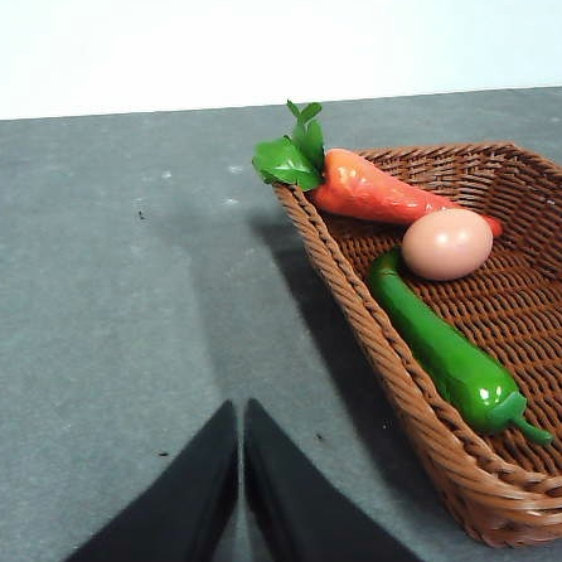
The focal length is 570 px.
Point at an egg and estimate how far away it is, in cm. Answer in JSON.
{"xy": [449, 242], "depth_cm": 35.2}
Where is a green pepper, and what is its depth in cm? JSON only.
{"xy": [479, 387], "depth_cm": 25.6}
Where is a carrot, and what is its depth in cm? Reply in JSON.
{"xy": [339, 179], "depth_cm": 37.6}
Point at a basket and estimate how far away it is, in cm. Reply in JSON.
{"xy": [547, 308], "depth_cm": 35.6}
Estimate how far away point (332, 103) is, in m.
0.757
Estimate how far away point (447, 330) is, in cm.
28.6
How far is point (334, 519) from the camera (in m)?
0.076
